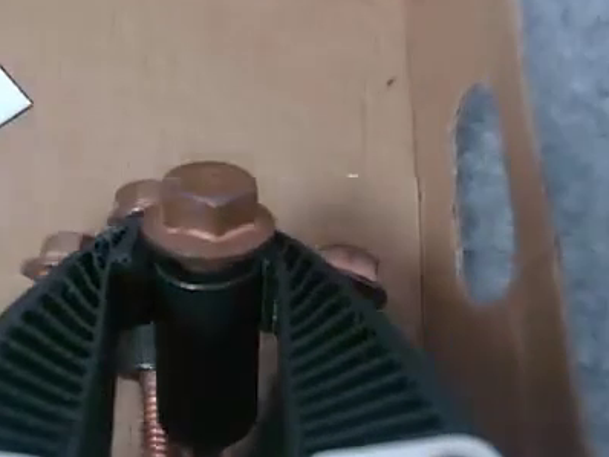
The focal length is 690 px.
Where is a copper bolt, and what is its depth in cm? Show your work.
Position in the image: (210, 220)
Opposite edges: (150, 240), (255, 190)
Size in the image = sqrt((255 - 150)**2 + (240 - 190)**2) = 116 px
Actual size ~ 1.9 cm
Depth = focal length * actual size / size in the image = 690 * 1.9 / 116 = 11.3 cm
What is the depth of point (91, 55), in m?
0.208
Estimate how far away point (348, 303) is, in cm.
10.7
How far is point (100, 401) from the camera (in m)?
0.093
